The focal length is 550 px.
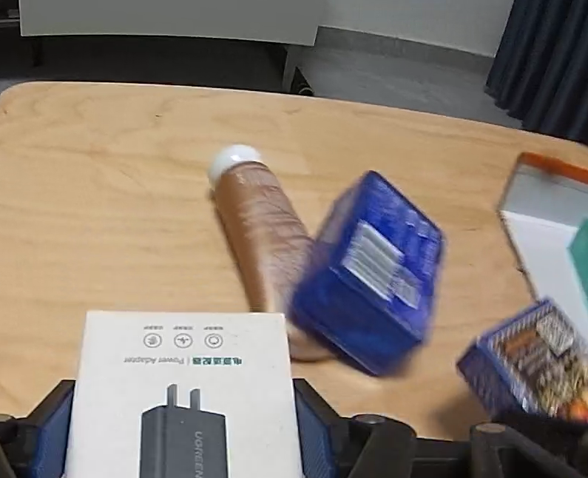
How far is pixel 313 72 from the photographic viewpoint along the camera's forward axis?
4.848 ft

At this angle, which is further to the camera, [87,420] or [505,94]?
[505,94]

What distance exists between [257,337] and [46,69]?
1.295 meters

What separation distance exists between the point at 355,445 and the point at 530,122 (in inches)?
60.81

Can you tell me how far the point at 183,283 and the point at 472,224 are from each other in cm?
20.5

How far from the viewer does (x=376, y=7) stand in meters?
1.593

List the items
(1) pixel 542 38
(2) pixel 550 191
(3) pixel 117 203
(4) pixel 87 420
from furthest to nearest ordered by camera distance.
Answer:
1. (1) pixel 542 38
2. (2) pixel 550 191
3. (3) pixel 117 203
4. (4) pixel 87 420

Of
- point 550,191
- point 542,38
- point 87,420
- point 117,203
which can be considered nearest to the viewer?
point 87,420

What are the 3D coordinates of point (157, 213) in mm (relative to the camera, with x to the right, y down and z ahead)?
(-77, -15, 306)

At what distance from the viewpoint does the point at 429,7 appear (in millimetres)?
1611

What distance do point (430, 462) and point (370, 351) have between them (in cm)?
14.7

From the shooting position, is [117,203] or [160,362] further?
[117,203]

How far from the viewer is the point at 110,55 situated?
1.309m

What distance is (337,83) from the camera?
1.454 metres

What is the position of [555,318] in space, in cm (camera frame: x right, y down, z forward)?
(11.4, 3.2, 21.8)

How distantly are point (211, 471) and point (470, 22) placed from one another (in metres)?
1.831

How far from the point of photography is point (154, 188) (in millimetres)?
324

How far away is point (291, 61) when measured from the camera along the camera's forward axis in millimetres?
1256

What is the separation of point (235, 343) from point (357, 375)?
11.8 centimetres

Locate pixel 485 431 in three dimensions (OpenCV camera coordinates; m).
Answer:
(0.039, 0.036, 0.098)

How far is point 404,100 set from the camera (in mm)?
1479

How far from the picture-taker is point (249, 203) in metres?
0.284

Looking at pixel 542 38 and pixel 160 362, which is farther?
pixel 542 38
